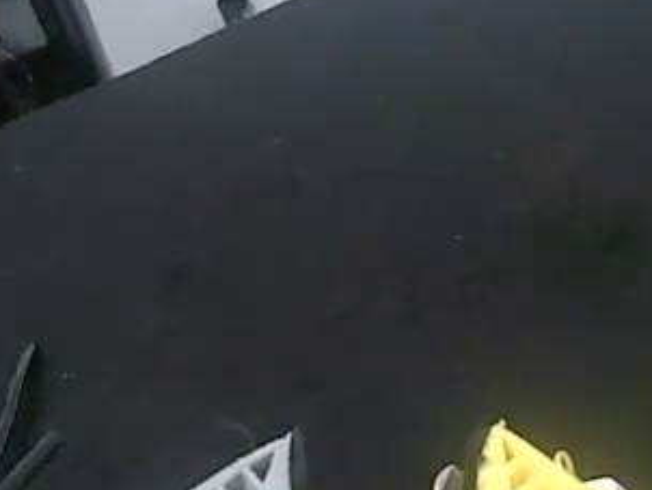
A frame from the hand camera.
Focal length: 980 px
**Question:** What's the length of the vector from the surface at column 141, row 29 to the surface at column 458, row 16 in mm? Roughly is fine.
**Answer:** About 1451 mm

**Question:** Check which of the surface at column 229, row 309 and the surface at column 141, row 29 is farther from the camera.
**Answer:** The surface at column 141, row 29

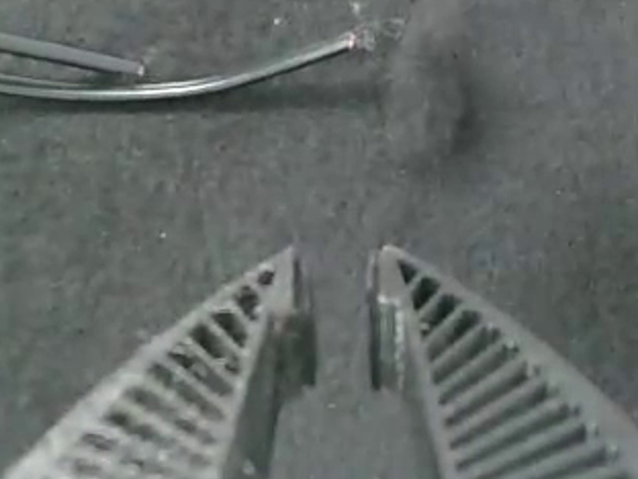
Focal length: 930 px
**Question:** What's the length of the vector from the surface at column 532, row 457 to the surface at column 340, row 129 in mm? Roughly is fine.
**Answer:** About 121 mm

**Question:** Check which of the surface at column 187, row 346 and the surface at column 350, row 344 is farther from the camera.
**Answer:** The surface at column 350, row 344

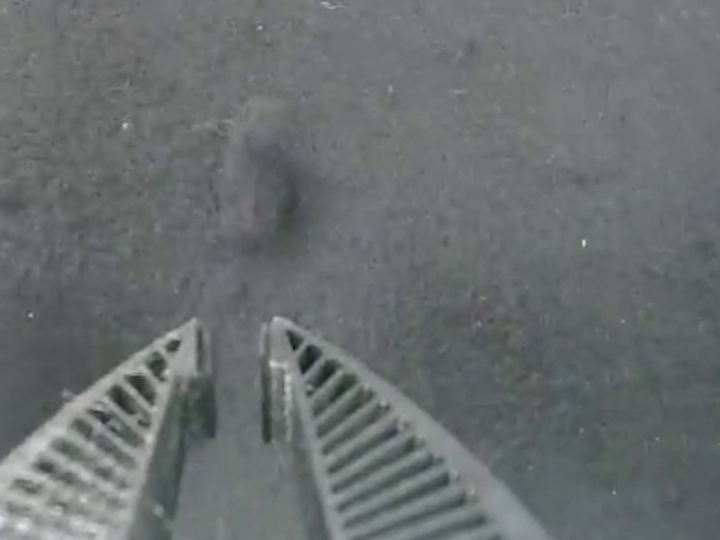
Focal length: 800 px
**Question:** What's the length of the vector from the surface at column 604, row 420 to the surface at column 630, row 322 in mm? Roughly is fine.
**Answer:** About 25 mm

